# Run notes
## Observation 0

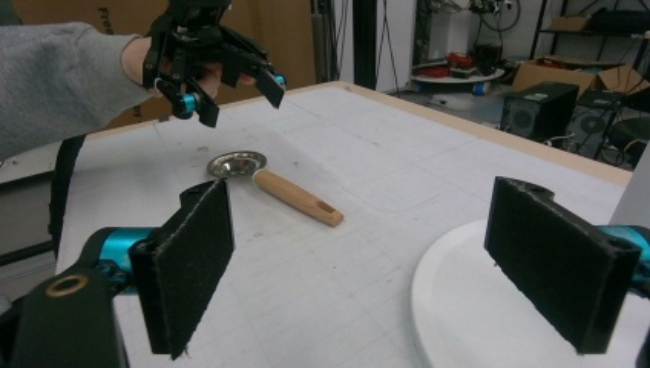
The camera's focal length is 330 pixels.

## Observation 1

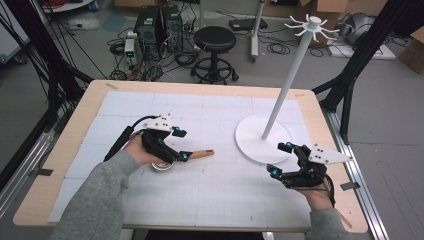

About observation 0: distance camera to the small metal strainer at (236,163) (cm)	43.8
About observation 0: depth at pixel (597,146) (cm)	152.3
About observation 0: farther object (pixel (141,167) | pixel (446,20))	pixel (446,20)
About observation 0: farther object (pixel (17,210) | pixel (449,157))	pixel (17,210)
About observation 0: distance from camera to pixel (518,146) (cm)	44.2
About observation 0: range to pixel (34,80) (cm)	33.5
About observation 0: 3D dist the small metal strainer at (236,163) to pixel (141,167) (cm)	13.7
